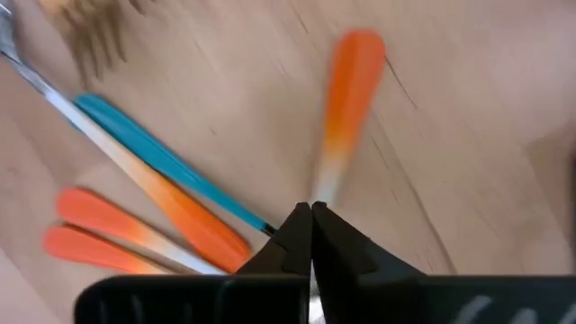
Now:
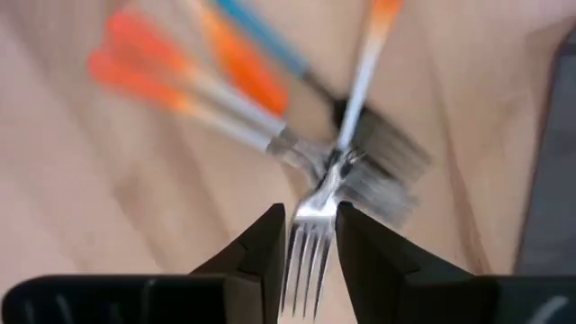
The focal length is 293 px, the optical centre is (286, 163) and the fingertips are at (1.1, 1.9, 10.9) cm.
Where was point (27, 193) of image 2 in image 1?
out of view
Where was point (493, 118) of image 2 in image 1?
[506, 245]
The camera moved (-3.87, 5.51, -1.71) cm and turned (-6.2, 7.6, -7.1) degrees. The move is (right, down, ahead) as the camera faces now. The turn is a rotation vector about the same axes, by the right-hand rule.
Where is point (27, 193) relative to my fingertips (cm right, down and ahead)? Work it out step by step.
Same point in image 1: out of view, so can't triangulate
Estimated depth ≈ 15.7 cm
Right of the camera ≈ -14.1 cm
Down from the camera ≈ 1.6 cm
From the fingertips = (right, down, depth) − fingertips = (-14.1, 1.6, 15.7) − (1.1, 1.9, 10.9) = (-15.2, -0.3, 4.8) cm
Would closing now pinch that exact spot? no
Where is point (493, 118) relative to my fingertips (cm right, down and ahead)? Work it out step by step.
Same point in image 1: (506, 245)
Lens distortion: small
Without the rotation = (506, 245) rotated by (6.2, -7.6, 7.1) degrees = (437, 228)
Parallax in y = 228 − 118 = 110 px
Pixels from centre = 228 − 163 = 65 px
Depth = (focal length × move down − pixels from centre × move ahead) / parallax = (293 × 5.51 − 65 × (-1.71)) / 110 = (1614.43 − (-111.15)) / 110 = 1725.58 / 110 = 15.7 cm
Right of the camera ≈ 11.3 cm
Down from the camera ≈ -2.5 cm
From the fingertips = (right, down, depth) − fingertips = (11.3, -2.5, 15.7) − (1.1, 1.9, 10.9) = (10.2, -4.4, 4.8) cm
Would closing now pinch that exact spot? no
